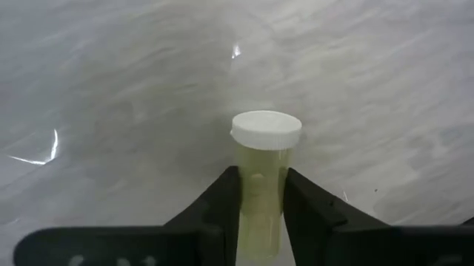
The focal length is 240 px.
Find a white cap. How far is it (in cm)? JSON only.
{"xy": [266, 131], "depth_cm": 8.4}
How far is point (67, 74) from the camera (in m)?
0.083
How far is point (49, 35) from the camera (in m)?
0.078
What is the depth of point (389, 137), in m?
0.125
